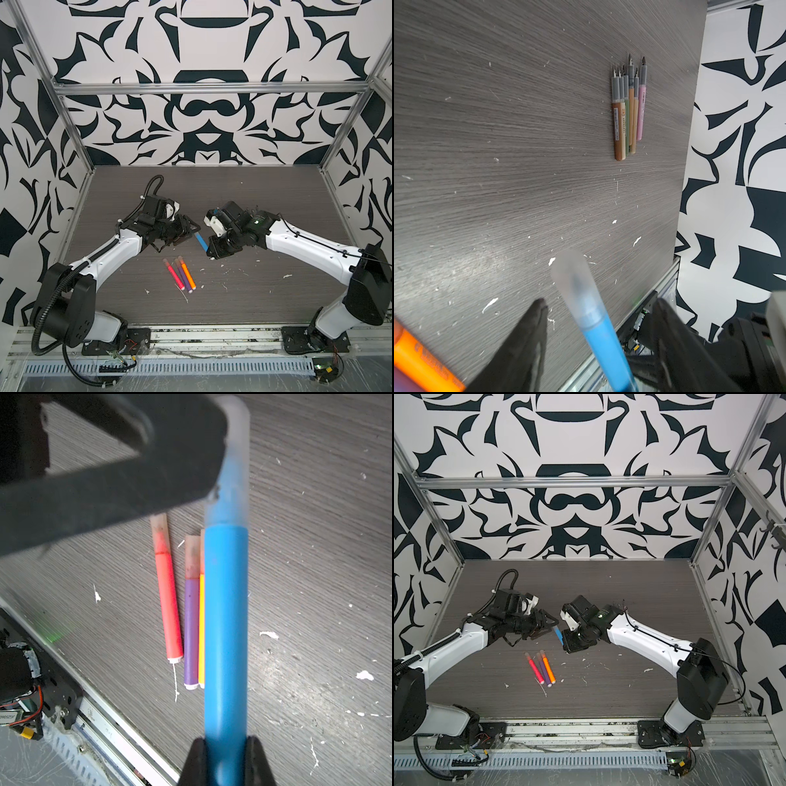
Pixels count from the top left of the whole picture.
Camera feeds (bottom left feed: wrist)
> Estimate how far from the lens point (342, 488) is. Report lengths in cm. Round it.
approx. 17 centimeters
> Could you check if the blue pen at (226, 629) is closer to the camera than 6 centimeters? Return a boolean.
false
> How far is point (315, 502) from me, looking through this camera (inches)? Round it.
approx. 7 inches
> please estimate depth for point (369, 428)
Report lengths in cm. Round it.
approx. 16 centimeters
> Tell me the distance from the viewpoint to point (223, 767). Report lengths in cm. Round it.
approx. 8 centimeters
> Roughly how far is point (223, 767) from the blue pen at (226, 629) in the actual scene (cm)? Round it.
approx. 4 centimeters
